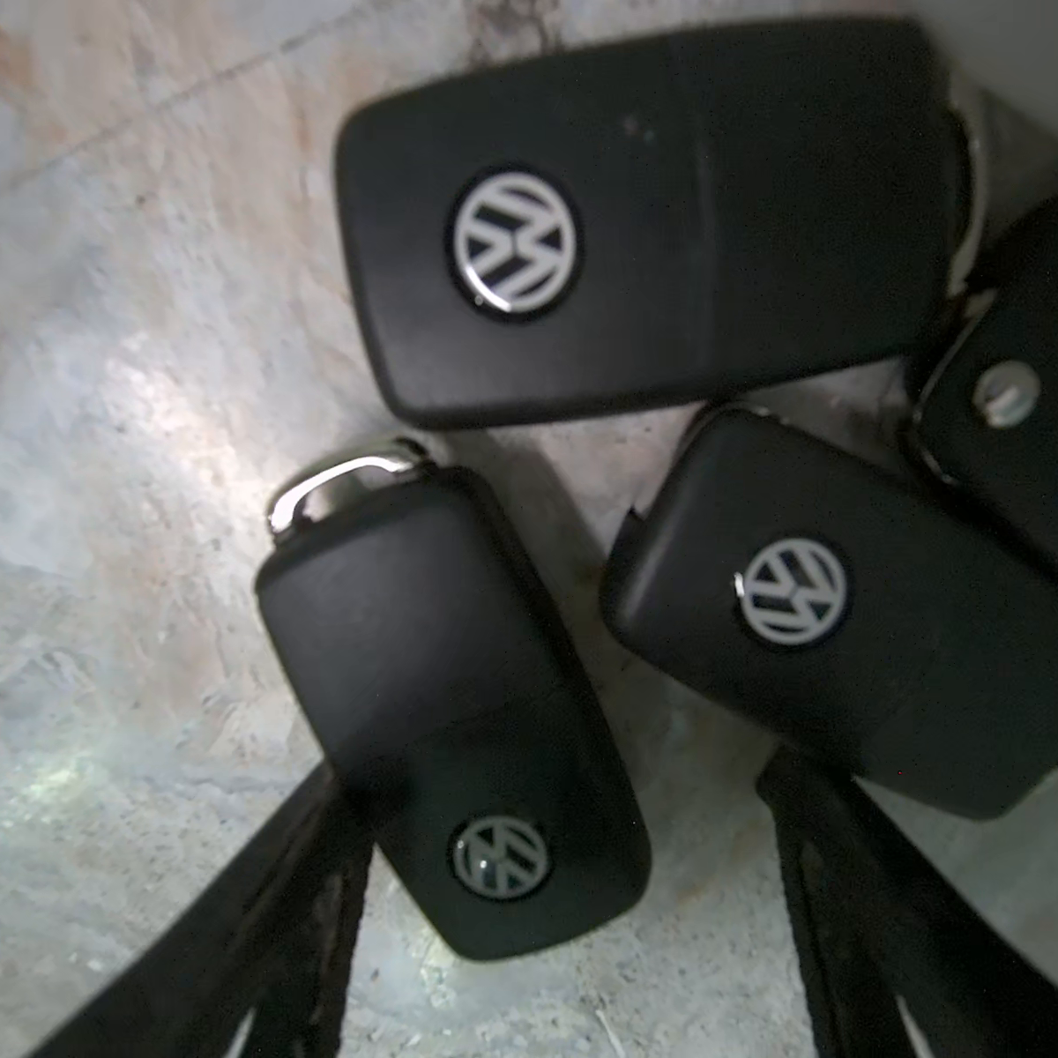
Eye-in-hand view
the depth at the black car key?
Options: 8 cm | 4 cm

8 cm

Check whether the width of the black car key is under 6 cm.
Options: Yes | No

Yes

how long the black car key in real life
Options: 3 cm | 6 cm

6 cm

